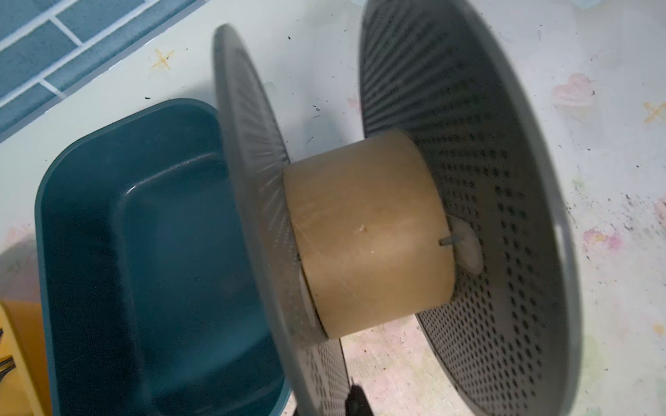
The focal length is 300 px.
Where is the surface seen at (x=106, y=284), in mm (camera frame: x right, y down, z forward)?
(-200, 63, 257)

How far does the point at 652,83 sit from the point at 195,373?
0.468 metres

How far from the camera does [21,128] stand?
1.202ft

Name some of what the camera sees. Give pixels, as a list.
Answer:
- spool (367,237)

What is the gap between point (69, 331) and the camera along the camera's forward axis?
21.0 cm

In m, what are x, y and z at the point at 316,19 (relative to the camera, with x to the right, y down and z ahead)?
(-0.019, -0.194, 0.342)

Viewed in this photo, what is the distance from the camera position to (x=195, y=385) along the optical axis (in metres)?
0.240

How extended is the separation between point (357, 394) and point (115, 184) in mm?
302

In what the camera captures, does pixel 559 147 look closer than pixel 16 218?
Yes

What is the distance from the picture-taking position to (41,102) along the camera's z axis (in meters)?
0.375

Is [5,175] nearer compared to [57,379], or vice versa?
[57,379]

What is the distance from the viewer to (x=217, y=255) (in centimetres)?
27.1

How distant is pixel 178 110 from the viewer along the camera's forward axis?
0.819ft

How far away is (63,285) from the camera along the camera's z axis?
0.729 ft

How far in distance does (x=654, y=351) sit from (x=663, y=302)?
1.44 inches

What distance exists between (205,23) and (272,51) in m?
0.094

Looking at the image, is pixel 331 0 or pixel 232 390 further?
pixel 331 0

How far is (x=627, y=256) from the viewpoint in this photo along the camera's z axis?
0.238m
